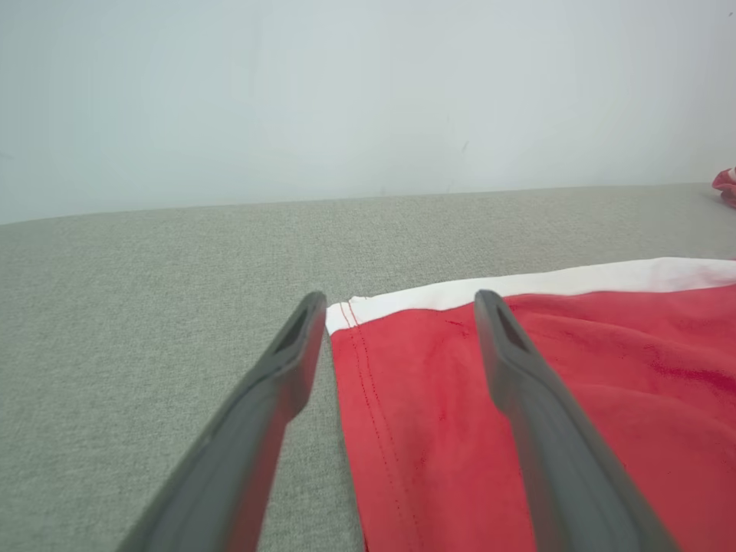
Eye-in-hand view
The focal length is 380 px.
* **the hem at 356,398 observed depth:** 18.5 cm
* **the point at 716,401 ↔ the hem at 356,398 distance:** 19.5 cm
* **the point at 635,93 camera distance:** 54.1 cm
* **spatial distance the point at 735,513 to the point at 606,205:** 33.5 cm
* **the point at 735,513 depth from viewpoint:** 14.0 cm
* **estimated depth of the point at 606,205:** 39.9 cm
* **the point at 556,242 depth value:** 32.6 cm
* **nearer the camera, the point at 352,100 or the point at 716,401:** the point at 716,401
